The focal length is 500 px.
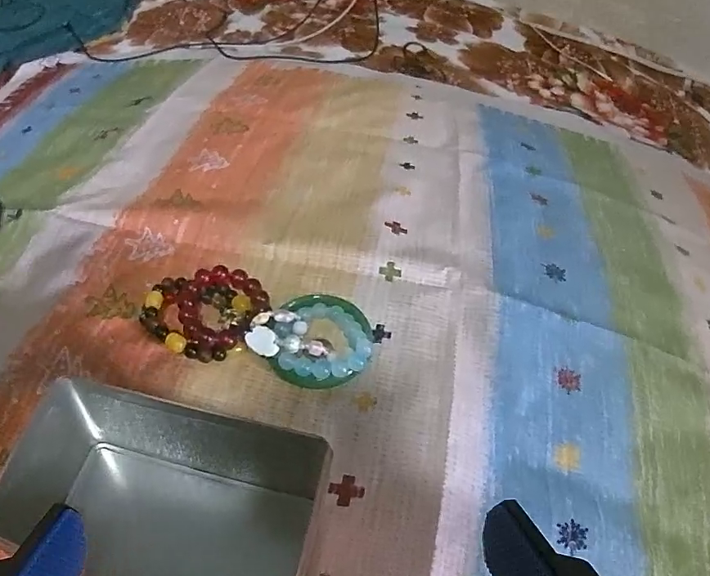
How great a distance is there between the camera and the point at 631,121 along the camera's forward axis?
2.324 feet

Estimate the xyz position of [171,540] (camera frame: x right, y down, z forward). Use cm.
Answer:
(-9.2, 12.7, 22.0)

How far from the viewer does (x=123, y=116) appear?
52.9cm

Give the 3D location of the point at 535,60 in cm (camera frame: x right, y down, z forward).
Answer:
(31.3, -39.7, 76.5)

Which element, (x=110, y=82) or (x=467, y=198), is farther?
(x=110, y=82)

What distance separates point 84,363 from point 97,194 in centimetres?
20.0

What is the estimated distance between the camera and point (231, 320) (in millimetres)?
333

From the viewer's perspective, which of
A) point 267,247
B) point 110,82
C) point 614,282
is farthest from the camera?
point 110,82

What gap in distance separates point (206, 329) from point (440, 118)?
41.2cm

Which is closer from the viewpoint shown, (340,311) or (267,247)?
(340,311)

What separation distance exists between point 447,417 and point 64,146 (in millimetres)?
483

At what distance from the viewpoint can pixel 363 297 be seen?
1.177 feet

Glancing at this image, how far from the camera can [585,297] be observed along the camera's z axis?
39.4 centimetres

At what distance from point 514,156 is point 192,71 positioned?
1.414 feet

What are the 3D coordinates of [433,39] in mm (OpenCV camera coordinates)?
(139, -422, 771)

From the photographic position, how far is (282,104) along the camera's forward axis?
565mm

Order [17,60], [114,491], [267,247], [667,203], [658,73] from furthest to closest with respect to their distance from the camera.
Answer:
[658,73], [17,60], [667,203], [267,247], [114,491]

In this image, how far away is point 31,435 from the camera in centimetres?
19.3

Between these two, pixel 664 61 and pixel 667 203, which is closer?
pixel 667 203

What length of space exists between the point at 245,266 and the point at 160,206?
11.1 centimetres

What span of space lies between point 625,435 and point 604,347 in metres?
0.074

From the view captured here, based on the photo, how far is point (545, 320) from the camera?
36.1 cm

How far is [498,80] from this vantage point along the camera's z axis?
2.358 ft
